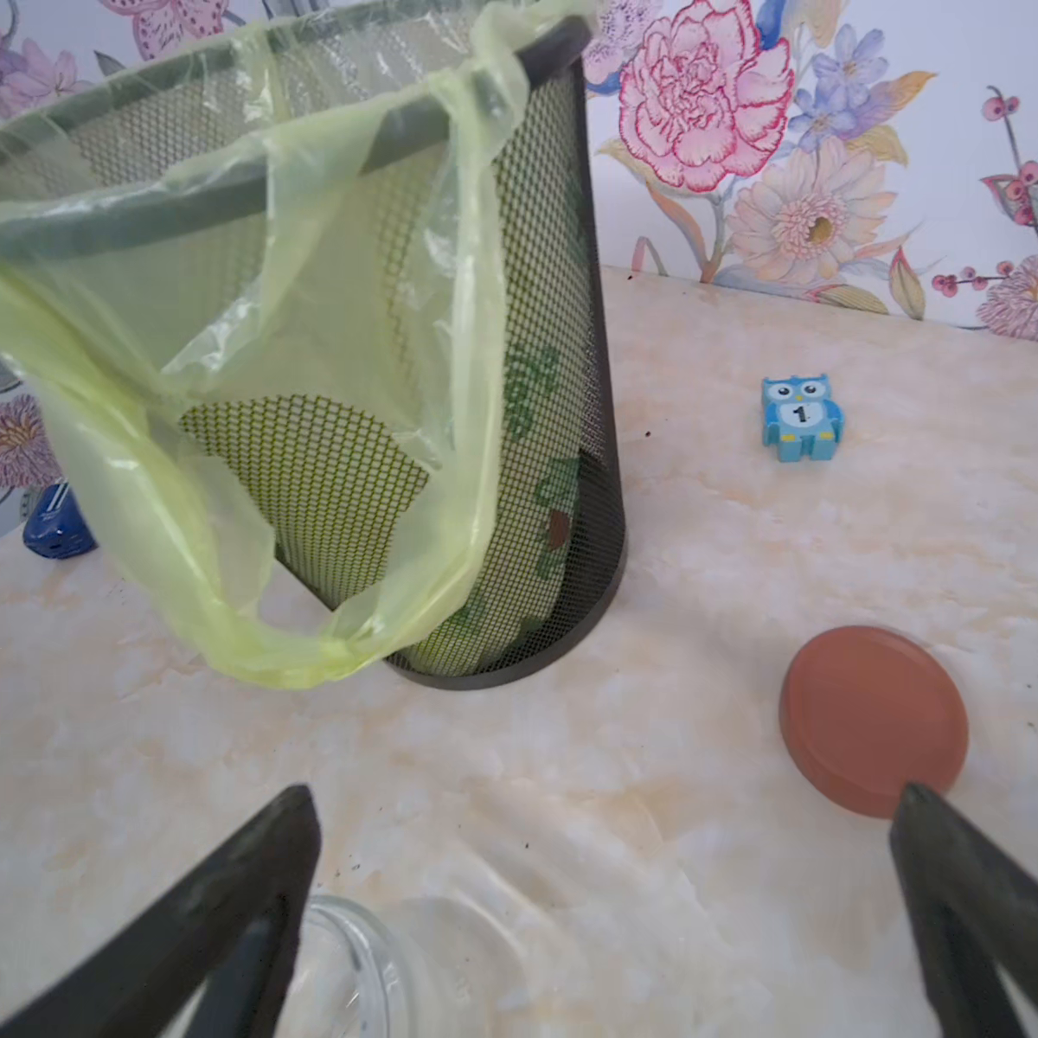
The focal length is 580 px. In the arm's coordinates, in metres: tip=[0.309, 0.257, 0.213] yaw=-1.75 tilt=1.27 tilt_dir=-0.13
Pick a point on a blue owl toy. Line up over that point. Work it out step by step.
Blue owl toy: pixel (797, 408)
Going straight down, the gripper lands at: (683, 1013)
Gap right in the picture ≈ 0.112 m
Gap up in the picture ≈ 0.312 m
Picture right, in the arm's axes = (cos(yaw), sin(yaw)) = (cos(-1.75), sin(-1.75)) = (-0.178, -0.984)
Picture up, in the arm's axes = (-sin(yaw), cos(yaw)) = (0.984, -0.178)
Move = gap right * picture right + gap up * picture up = 0.112 * (-0.178, -0.984) + 0.312 * (0.984, -0.178) = (0.287, -0.166) m
New position = tip + move = (0.309, 0.257) + (0.287, -0.166) = (0.596, 0.091) m
Distance to move = sqrt(0.287^2 + (-0.166)^2) = 0.332 m
Lined up before moving (within 0.02 m)? 0.332 >= 0.02, so no
